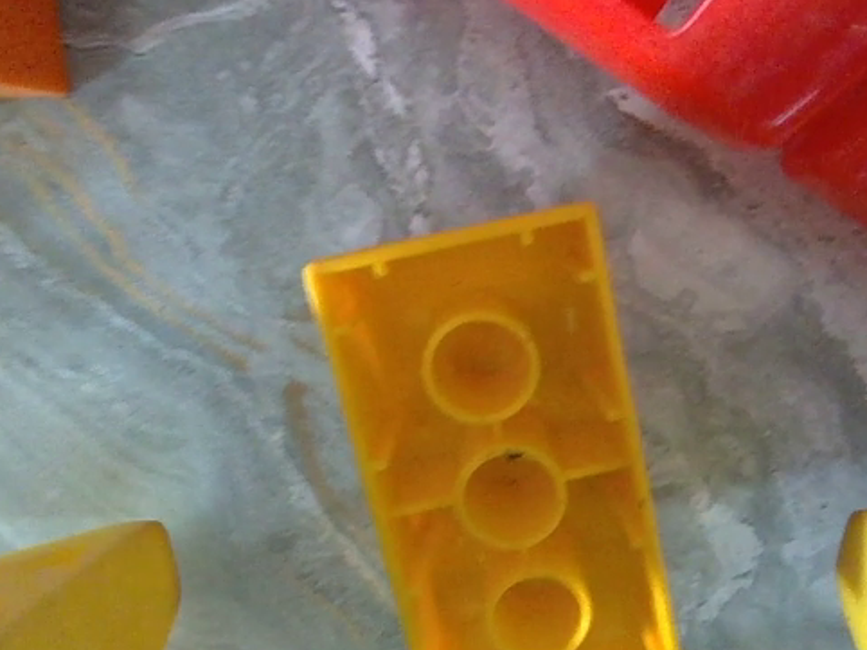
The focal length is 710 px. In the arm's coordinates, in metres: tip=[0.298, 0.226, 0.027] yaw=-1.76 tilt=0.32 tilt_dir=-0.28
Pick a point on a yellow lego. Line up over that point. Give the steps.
Yellow lego: pixel (499, 465)
Going straight down, the gripper lands at: (508, 551)
Error right in the image ≈ 0.000 m
Error up in the image ≈ 0.013 m
Image right, in the arm's axes = (cos(yaw), sin(yaw)) = (cos(-1.76), sin(-1.76)) = (-0.188, -0.982)
Image up, in the arm's axes = (-sin(yaw), cos(yaw)) = (0.982, -0.188)
Move = error right × image right + error up × image up = 0.000 × (-0.188, -0.982) + 0.013 × (0.982, -0.188) = (0.013, -0.002) m
Target = tip + move = (0.298, 0.226) + (0.013, -0.002) = (0.311, 0.224) m
Length of the move = √(0.013² + (-0.002)²) = 0.013 m
Lined up before moving (within 0.02 m)? 0.013 < 0.02, so yes
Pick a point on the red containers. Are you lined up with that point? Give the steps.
Red containers: pixel (858, 33)
Going straight down, the gripper lands at: (508, 551)
Error right in the image ≈ 0.028 m
Error up in the image ≈ 0.059 m
Image right, in the arm's axes = (cos(yaw), sin(yaw)) = (cos(-1.76), sin(-1.76)) = (-0.188, -0.982)
Image up, in the arm's axes = (-sin(yaw), cos(yaw)) = (0.982, -0.188)
Move = error right × image right + error up × image up = 0.028 × (-0.188, -0.982) + 0.059 × (0.982, -0.188) = (0.053, -0.039) m
Target = tip + move = (0.298, 0.226) + (0.053, -0.039) = (0.351, 0.187) m
Length of the move = √(0.053² + (-0.039)²) = 0.066 m
Lined up (within 0.02 m)? 0.066 ≥ 0.02, so no
